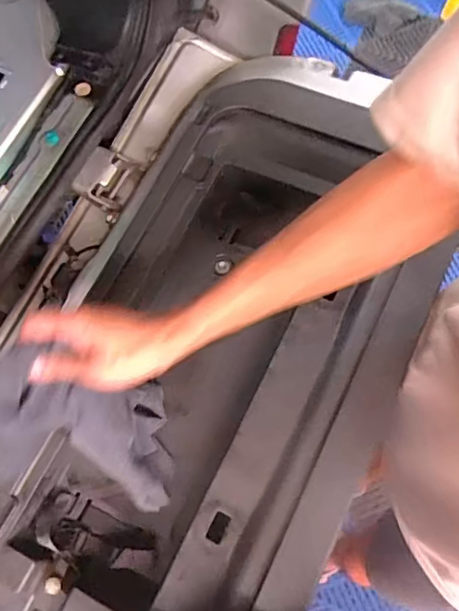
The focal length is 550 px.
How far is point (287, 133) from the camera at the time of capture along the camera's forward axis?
0.70 metres

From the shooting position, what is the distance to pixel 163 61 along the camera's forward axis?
776mm

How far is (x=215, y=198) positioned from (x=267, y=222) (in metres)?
0.07

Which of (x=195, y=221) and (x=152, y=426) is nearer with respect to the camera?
(x=152, y=426)

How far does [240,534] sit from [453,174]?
1.171ft

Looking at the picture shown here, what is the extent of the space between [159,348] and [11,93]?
0.46 m

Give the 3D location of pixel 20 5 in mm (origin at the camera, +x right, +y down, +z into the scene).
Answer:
(-301, -420, 767)

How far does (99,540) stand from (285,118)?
535 mm

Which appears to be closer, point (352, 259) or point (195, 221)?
point (352, 259)

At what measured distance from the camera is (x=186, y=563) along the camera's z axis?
1.670 ft

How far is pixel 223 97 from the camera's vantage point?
699mm

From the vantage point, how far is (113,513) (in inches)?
22.31

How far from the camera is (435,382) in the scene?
1.699 feet

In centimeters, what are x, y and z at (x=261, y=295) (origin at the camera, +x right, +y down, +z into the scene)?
(2.2, -0.6, 46.8)

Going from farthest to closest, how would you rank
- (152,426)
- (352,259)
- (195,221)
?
1. (195,221)
2. (152,426)
3. (352,259)

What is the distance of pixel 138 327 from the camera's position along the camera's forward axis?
0.45 meters

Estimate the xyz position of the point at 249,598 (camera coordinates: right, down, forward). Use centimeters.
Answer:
(1.5, 26.8, 49.4)

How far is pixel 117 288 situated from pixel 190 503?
252 millimetres

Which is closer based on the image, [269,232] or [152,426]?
[152,426]

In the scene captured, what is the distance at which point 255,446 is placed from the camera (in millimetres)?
556

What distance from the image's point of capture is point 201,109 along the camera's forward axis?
0.69 metres

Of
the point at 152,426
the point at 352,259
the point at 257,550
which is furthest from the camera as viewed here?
the point at 152,426

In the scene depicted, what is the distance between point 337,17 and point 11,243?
1637 mm
